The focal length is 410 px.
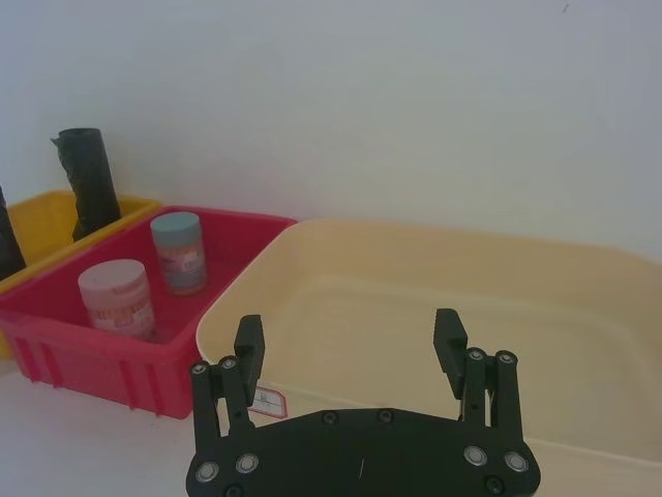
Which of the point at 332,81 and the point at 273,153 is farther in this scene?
the point at 273,153

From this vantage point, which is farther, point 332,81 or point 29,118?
point 29,118

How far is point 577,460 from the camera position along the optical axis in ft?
0.60

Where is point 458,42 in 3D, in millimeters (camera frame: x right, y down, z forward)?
(114, -180, 354)

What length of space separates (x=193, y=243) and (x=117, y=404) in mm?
170

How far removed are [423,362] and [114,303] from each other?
0.839ft

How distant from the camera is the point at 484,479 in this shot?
9.7cm

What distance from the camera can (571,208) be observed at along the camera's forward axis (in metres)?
0.38

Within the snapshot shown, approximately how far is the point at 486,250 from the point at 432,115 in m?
0.14

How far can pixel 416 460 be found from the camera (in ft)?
0.34

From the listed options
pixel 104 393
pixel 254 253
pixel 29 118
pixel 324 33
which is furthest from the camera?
pixel 29 118

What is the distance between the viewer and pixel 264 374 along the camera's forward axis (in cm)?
34.4

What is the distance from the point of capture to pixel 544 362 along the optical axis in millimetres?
346

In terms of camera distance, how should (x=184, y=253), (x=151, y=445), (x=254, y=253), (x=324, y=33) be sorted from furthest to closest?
(x=254, y=253), (x=184, y=253), (x=324, y=33), (x=151, y=445)

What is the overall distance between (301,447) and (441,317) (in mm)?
85

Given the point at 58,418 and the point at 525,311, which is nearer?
the point at 58,418

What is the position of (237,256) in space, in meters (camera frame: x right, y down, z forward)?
(-0.111, 0.009, 0.498)

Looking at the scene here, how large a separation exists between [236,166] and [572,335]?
15.36 inches

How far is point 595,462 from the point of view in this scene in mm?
181

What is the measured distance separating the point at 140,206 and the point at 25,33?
239 mm

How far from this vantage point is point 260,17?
39.5 cm

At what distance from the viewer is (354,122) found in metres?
0.41

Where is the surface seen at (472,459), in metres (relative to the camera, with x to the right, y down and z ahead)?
(0.036, 0.053, 0.102)
